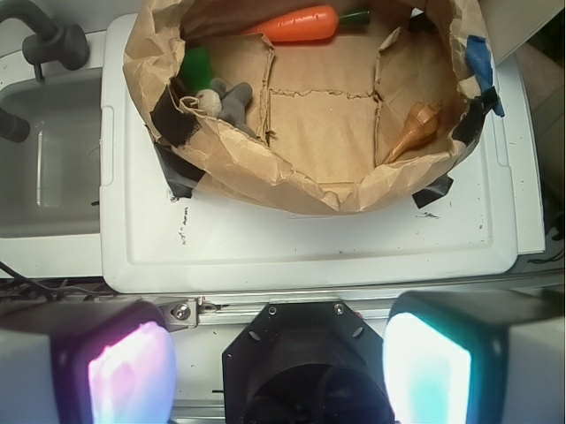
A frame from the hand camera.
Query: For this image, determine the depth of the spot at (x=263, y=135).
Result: 27.2 cm
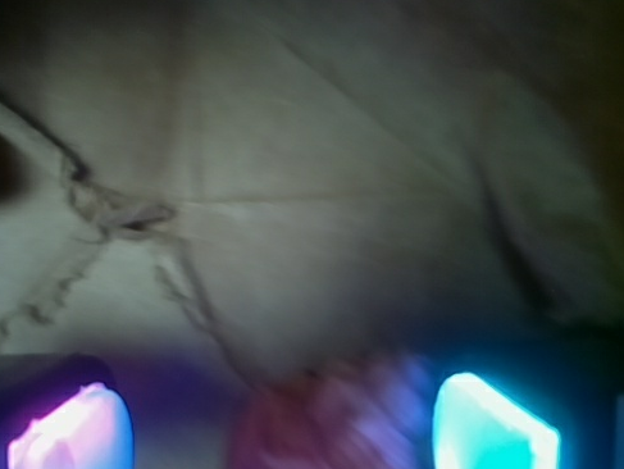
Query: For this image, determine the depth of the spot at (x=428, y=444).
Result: 8.6 cm
